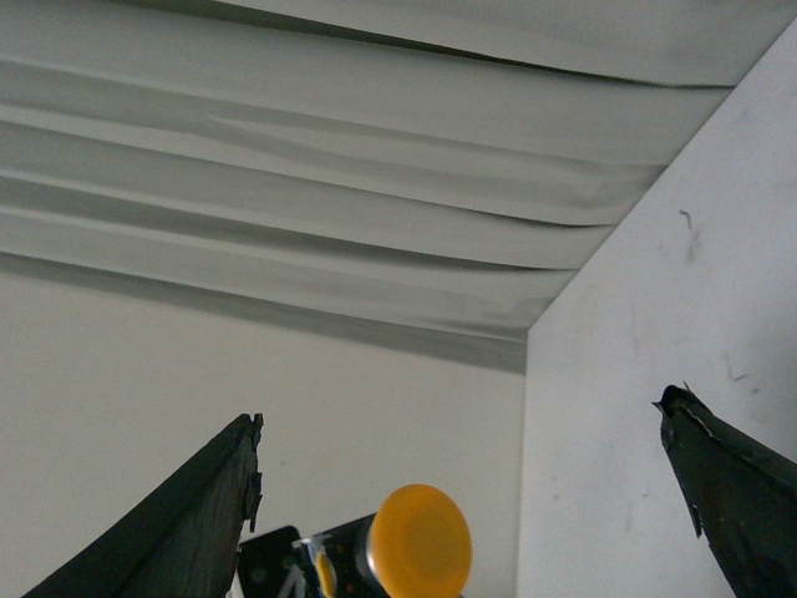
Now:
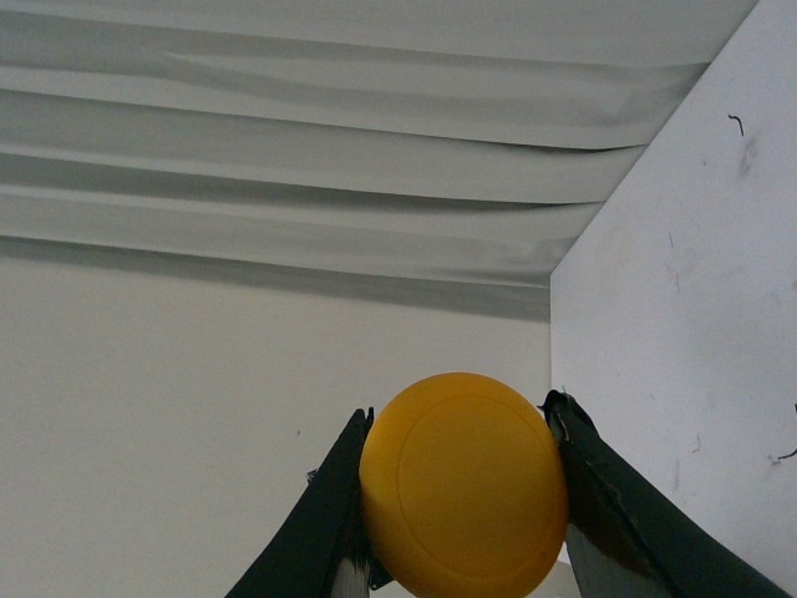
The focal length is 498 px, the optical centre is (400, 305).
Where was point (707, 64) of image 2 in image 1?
[666, 166]
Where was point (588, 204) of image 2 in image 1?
[564, 271]
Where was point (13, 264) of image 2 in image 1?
[24, 282]
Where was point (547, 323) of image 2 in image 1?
[523, 374]
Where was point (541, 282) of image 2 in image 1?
[519, 336]
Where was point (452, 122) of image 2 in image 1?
[450, 193]
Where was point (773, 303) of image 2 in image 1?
[709, 369]
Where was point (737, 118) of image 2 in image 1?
[686, 214]
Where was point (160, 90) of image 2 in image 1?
[199, 145]
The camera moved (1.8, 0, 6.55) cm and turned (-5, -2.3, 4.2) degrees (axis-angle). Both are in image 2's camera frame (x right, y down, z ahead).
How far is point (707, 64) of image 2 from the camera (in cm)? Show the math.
In image 1: (666, 166)
Lens distortion: small
Without the rotation = (666, 166) rotated by (5, 2.3, -4.2) degrees = (688, 93)
Disparity in y = 93 − 64 = 29 px
Pixels from centre = 93 − 305 = -212 px
Depth = (focal length × move down − pixels from centre × move ahead) ÷ disparity = (498 × 0 − (-212) × 6.55) ÷ 29 = (0 − (-1388.6)) ÷ 29 = 1388.6 ÷ 29 = 47.9 cm
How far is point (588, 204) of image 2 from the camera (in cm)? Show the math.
In image 1: (564, 271)
Lens distortion: small
Without the rotation = (564, 271) rotated by (5, 2.3, -4.2) degrees = (584, 213)
Disparity in y = 213 − 204 = 9 px, too small to triangulate
Depth by eye ≈ 68.6 cm
